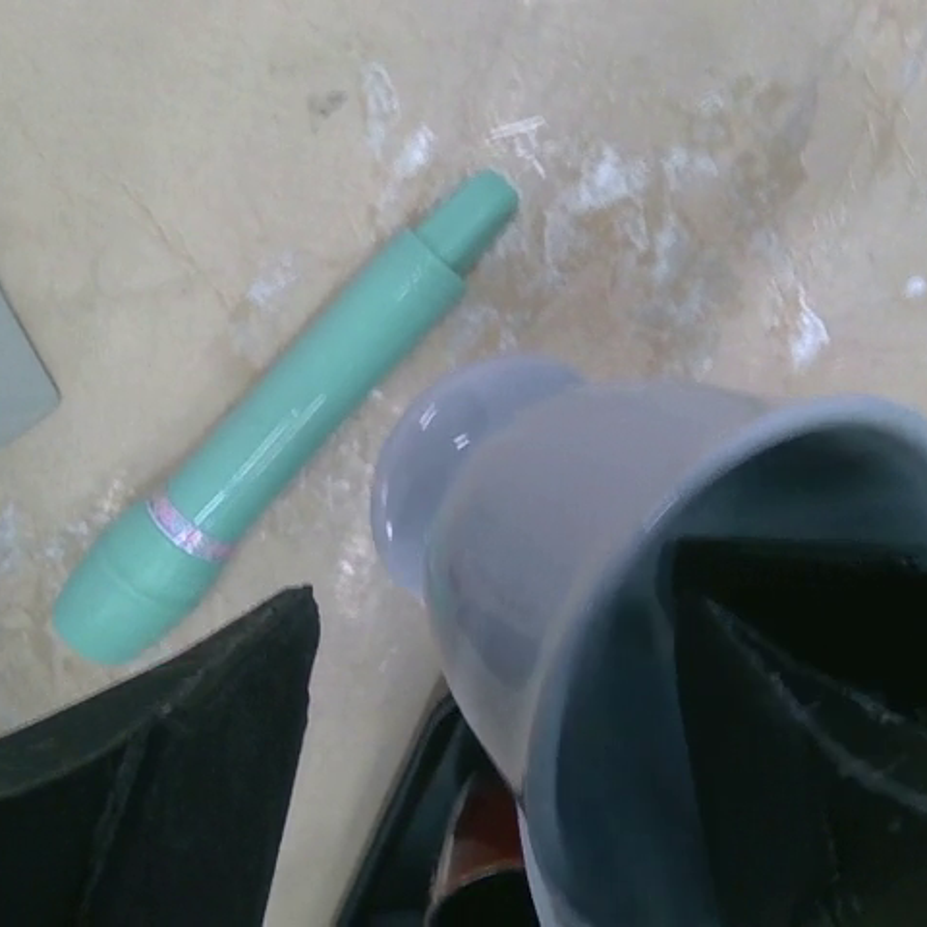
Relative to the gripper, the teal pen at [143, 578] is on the left.
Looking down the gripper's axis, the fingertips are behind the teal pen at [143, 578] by 9.1 centimetres.
